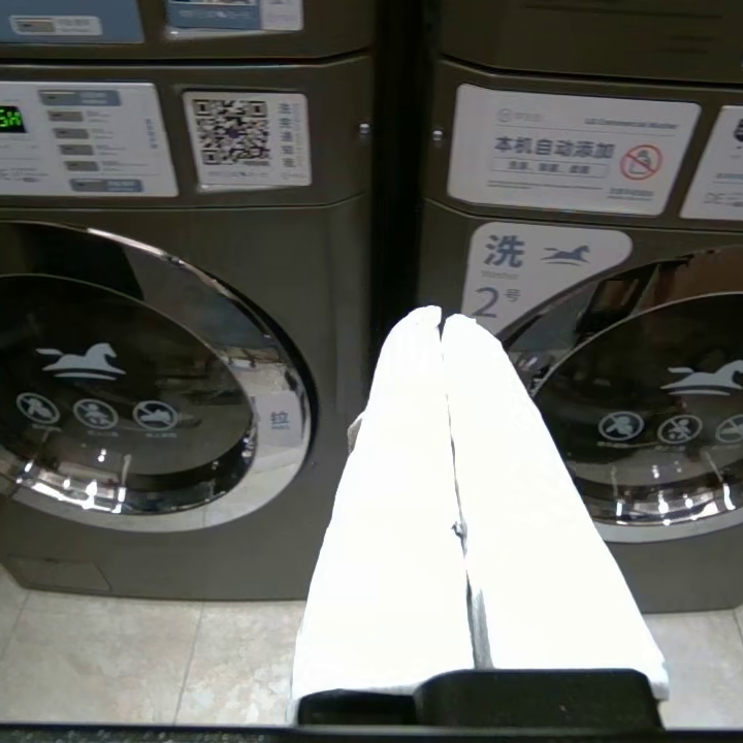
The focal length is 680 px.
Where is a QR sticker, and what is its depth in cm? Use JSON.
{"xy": [247, 125], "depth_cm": 58.7}
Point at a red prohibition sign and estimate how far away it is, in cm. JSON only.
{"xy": [641, 161], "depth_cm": 58.8}
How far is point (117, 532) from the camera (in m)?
1.126
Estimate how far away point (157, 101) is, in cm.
56.7
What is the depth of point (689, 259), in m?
0.670
